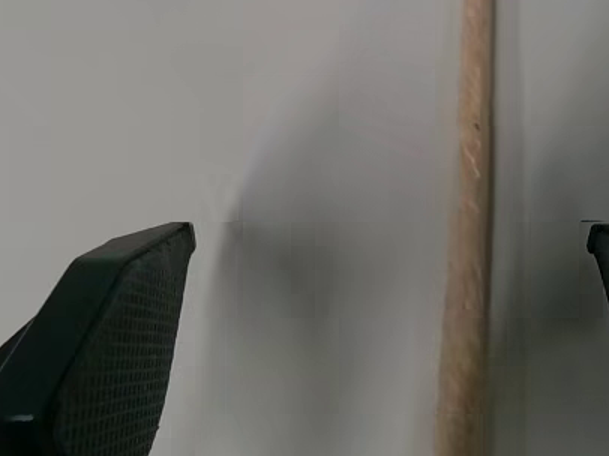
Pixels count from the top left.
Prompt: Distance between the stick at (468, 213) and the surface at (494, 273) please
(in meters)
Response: 0.012 meters

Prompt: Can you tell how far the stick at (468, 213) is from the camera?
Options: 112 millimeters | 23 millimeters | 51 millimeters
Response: 112 millimeters

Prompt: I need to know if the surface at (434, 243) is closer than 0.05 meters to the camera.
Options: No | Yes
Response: No

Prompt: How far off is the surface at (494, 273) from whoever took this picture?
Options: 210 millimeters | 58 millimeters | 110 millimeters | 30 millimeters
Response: 110 millimeters

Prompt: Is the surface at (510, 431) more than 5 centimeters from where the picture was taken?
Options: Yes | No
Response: Yes

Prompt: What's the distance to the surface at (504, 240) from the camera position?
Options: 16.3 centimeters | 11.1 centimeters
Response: 11.1 centimeters

